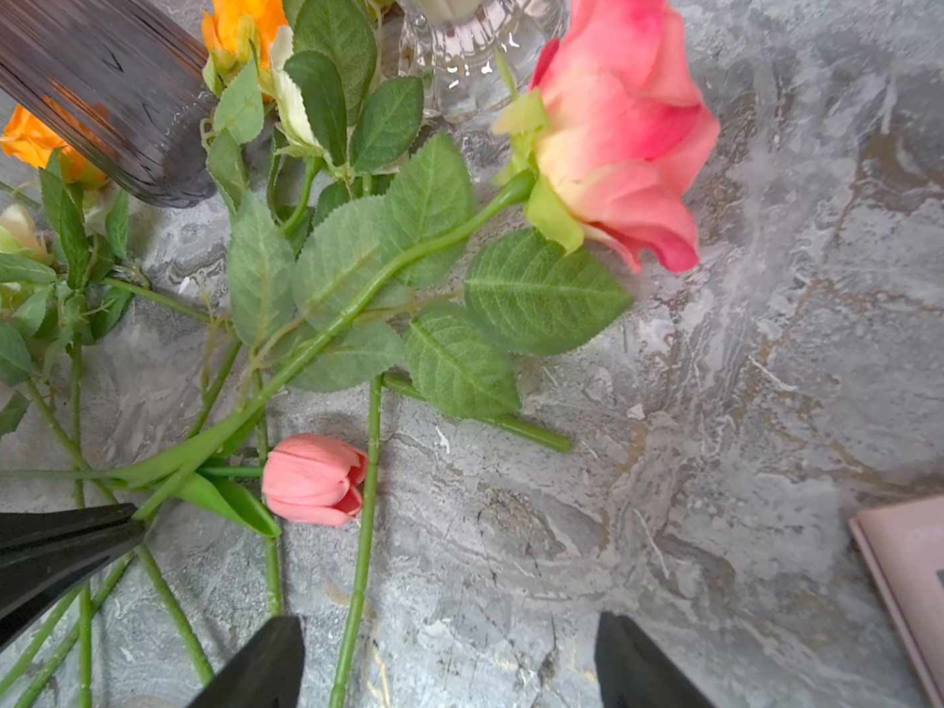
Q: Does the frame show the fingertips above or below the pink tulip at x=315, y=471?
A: below
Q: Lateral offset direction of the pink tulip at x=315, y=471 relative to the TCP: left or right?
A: left
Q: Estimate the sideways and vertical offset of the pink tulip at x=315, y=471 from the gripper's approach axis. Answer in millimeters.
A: left 59 mm, down 27 mm
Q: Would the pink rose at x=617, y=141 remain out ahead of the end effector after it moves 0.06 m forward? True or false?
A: true
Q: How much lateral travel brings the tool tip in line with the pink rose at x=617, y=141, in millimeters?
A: right 48 mm
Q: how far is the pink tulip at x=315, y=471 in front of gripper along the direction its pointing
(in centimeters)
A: roughly 9.1 cm
